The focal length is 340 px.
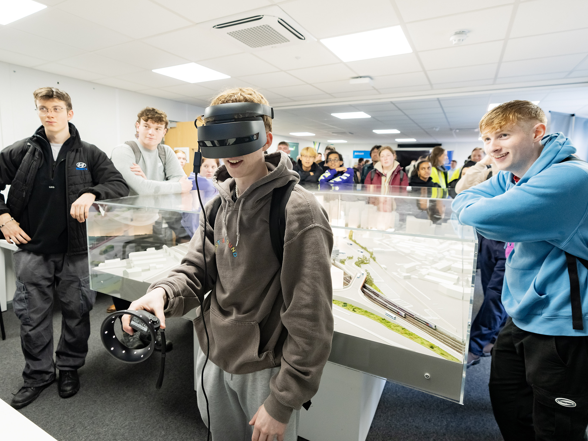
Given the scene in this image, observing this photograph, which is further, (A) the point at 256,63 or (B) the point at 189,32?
(A) the point at 256,63

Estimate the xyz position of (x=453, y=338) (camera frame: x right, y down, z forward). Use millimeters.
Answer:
(579, 427, 1215)

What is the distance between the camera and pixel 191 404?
2.13m

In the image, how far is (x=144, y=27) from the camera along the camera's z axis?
3328 mm

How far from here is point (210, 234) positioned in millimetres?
1132

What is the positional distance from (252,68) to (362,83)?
1785 mm

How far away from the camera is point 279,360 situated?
3.21 ft

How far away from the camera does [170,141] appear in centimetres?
725

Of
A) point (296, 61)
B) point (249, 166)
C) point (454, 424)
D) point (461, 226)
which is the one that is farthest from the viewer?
point (296, 61)

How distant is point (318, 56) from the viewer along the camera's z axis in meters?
4.07

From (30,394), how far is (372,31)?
4.00 metres

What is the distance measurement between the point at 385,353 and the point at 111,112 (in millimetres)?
6340

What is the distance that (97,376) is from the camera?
2.42 metres

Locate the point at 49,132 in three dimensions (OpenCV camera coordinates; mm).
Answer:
(-1546, -554, 2155)

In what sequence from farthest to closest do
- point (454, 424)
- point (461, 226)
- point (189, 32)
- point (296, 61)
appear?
1. point (296, 61)
2. point (189, 32)
3. point (454, 424)
4. point (461, 226)

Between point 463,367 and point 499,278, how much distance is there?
5.44ft

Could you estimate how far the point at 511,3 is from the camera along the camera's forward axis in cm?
264

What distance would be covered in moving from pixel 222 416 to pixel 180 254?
1.15 metres

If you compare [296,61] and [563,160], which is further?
[296,61]

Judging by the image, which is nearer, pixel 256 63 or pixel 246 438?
pixel 246 438

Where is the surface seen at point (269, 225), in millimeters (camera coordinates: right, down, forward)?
(-68, 13, 944)

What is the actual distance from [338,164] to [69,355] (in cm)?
467

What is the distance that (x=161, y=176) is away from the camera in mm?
2741
